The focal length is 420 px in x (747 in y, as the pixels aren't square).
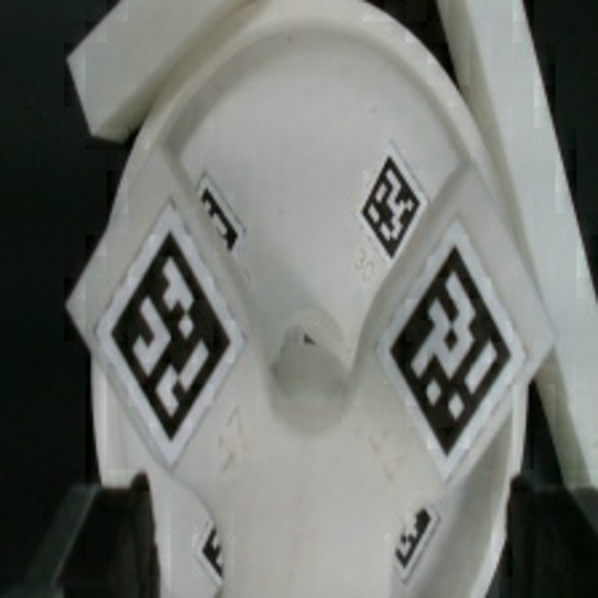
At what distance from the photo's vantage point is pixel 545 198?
177mm

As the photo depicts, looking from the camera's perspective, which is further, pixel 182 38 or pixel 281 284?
pixel 281 284

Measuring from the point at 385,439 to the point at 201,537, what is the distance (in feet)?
0.486

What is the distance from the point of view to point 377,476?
0.100m

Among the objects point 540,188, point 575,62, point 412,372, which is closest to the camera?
point 412,372

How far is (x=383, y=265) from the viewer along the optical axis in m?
0.206

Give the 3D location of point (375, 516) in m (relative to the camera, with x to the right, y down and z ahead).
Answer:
(0.017, 0.030, 0.102)

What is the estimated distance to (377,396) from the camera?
9.8 cm

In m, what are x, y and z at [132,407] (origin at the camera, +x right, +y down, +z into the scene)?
(-0.040, 0.015, 0.099)

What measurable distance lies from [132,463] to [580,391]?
0.685 ft

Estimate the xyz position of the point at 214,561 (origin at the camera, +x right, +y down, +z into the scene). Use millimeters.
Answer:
(-46, 78, 218)

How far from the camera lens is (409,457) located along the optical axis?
0.099 metres

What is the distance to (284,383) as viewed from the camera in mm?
122

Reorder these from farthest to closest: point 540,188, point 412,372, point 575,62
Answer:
1. point 575,62
2. point 540,188
3. point 412,372

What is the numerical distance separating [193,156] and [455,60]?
126mm

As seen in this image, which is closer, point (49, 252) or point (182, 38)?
point (182, 38)

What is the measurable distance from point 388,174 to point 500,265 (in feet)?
0.366

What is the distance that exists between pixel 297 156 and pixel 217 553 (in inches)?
4.77

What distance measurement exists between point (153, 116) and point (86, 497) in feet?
0.450

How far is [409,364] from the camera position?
0.097 metres

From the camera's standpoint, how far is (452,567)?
0.697 ft

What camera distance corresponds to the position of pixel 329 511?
103mm
